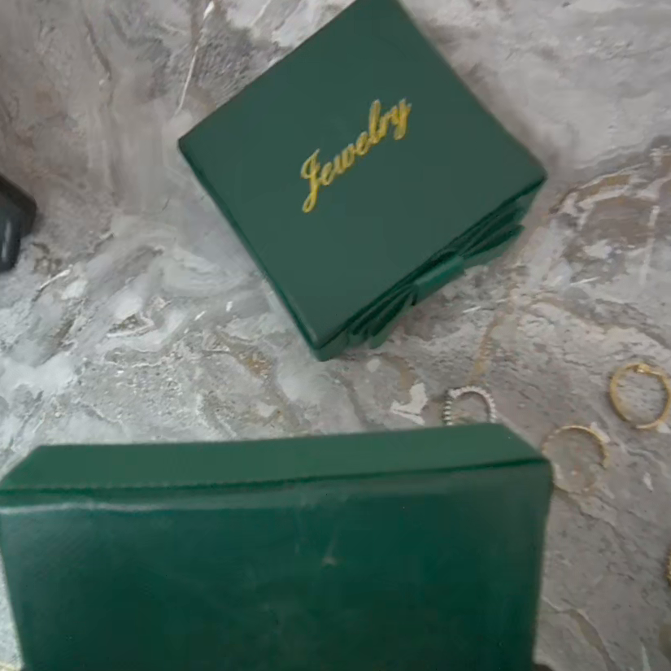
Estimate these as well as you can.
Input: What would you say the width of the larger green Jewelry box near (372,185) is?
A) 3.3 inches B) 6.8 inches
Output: A
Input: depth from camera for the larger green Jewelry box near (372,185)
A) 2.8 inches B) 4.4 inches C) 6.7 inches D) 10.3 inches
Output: C
